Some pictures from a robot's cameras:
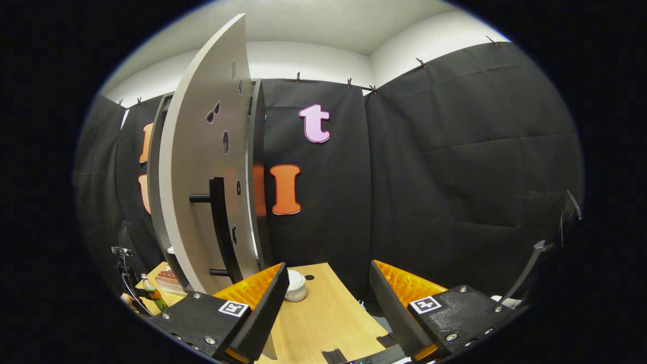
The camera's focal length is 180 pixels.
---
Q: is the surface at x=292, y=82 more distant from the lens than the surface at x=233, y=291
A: Yes
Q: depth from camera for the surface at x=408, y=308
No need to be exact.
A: 6cm
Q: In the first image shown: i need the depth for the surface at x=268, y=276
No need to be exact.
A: 11cm
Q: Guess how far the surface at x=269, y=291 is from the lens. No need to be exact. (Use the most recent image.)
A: 9cm
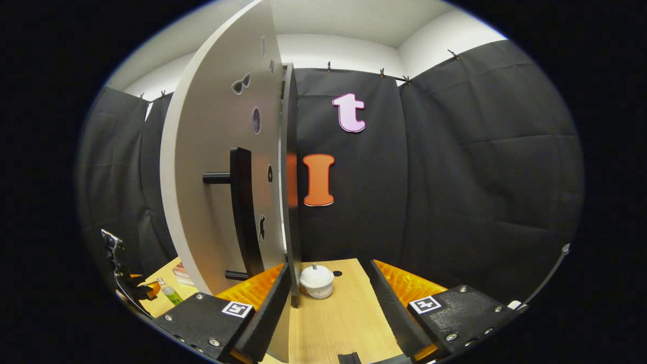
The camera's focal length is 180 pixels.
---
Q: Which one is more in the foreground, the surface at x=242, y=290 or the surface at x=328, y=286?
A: The surface at x=242, y=290
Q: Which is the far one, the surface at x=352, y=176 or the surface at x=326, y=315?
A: The surface at x=352, y=176
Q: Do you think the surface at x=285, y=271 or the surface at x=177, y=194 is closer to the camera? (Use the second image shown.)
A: The surface at x=177, y=194
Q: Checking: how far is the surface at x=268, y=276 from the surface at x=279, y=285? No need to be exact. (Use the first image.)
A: 1cm
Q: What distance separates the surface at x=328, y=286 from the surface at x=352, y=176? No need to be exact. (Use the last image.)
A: 65cm
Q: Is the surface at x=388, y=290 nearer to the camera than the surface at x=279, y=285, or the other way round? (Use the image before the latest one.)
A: The surface at x=388, y=290
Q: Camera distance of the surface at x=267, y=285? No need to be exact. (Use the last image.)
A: 10cm
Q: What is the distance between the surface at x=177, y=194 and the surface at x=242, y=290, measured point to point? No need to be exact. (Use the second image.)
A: 10cm
